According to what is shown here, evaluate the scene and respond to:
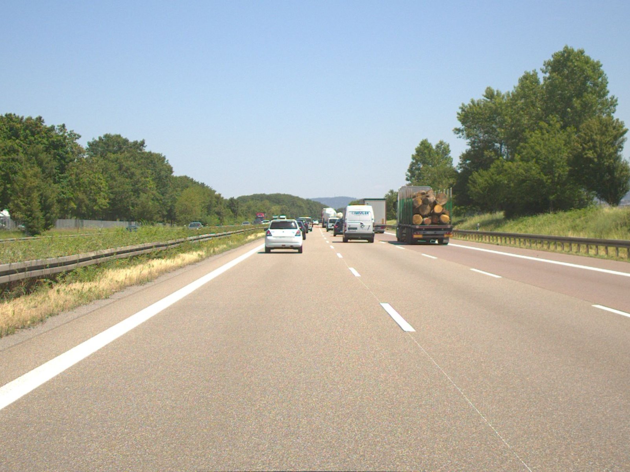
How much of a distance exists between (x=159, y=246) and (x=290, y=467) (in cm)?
3471

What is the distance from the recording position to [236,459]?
27.9ft

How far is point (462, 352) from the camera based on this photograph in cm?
1538

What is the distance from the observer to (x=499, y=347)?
16.1m

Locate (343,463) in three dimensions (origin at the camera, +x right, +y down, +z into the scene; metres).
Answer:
(0.18, 1.40, 8.37)

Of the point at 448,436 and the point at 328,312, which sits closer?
the point at 448,436

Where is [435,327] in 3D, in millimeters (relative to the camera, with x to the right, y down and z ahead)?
(1689, 1274, 18926)

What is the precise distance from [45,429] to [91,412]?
0.75 meters

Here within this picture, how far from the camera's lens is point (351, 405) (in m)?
11.0

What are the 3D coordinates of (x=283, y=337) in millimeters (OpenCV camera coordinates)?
(-403, 1289, 17261)

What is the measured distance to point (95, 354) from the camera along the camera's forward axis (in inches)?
589

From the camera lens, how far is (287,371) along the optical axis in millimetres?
13436

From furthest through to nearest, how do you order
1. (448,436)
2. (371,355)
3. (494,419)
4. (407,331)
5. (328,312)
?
1. (328,312)
2. (407,331)
3. (371,355)
4. (494,419)
5. (448,436)

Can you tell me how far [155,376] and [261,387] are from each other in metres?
1.36

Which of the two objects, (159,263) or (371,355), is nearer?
(371,355)

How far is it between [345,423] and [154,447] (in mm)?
1749

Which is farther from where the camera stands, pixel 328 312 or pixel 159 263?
pixel 159 263

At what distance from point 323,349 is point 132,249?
21486 millimetres

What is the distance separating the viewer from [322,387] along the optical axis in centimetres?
1210

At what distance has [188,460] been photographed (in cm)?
847

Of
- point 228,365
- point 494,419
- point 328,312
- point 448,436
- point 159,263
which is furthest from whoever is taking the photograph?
point 159,263

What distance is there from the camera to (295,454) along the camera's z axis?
8.69 meters

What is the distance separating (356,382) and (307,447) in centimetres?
350
